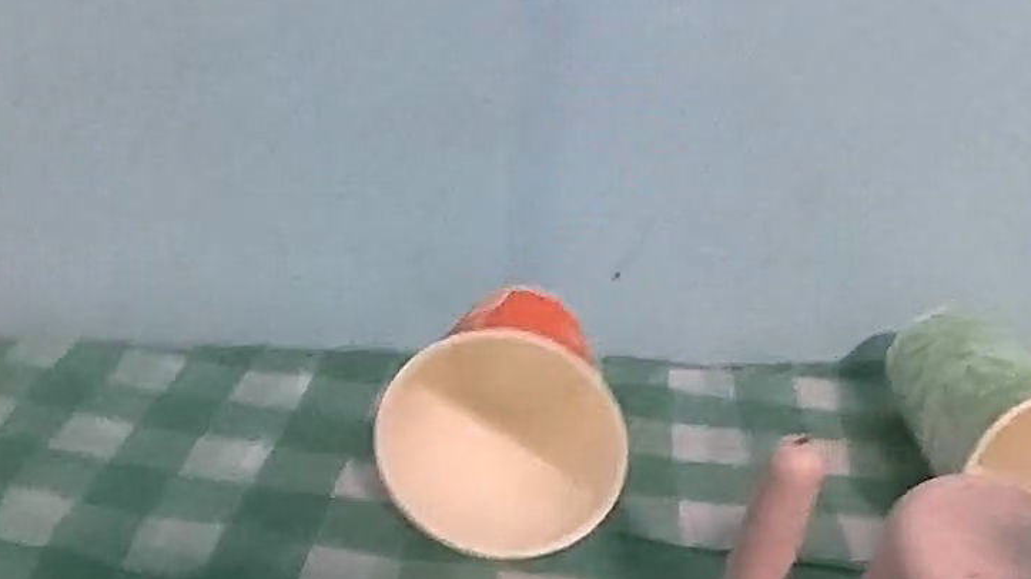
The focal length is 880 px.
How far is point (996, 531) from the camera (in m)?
0.205
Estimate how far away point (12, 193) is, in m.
0.377
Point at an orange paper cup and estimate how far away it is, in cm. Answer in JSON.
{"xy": [502, 429], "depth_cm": 34.8}
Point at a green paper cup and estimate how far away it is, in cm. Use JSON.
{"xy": [984, 410], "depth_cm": 32.4}
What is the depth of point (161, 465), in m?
0.334
